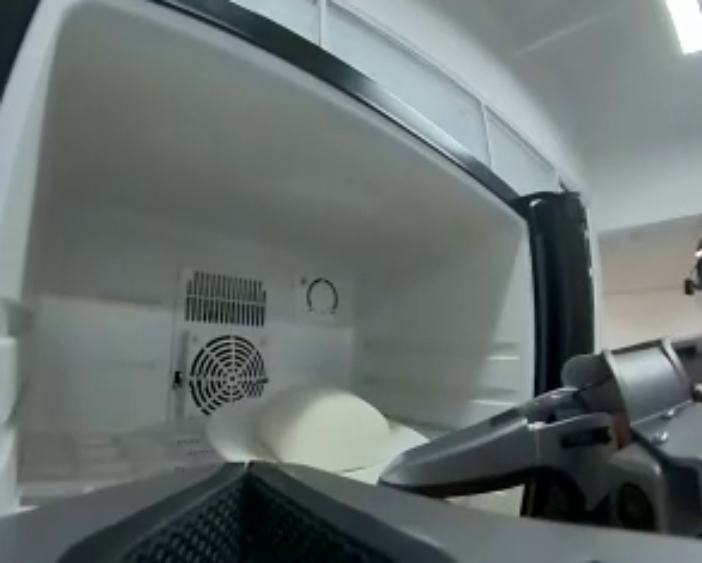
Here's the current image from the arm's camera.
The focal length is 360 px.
How much extra distance from the camera does the plate @ (319, 420) have compared with the point at (106, 82) in inches? Answer in a sentence. Answer: Depth difference is 2.8 inches.
Depth reading at the point at (152, 202) in inches? Answer in a sentence. Answer: It's roughly 9.2 inches from the lens.
In this image, which is closer: the point at (37, 389) or the point at (351, 22)? Answer in a sentence. Answer: That would be the point at (37, 389).
What's the depth to the point at (449, 106) in inches? Tell me briefly. Answer: Estimated at 67.3 inches.
Need depth of the point at (188, 168) from the camera. In inches, please. Tell me briefly. Answer: Looks like 7.6 inches.
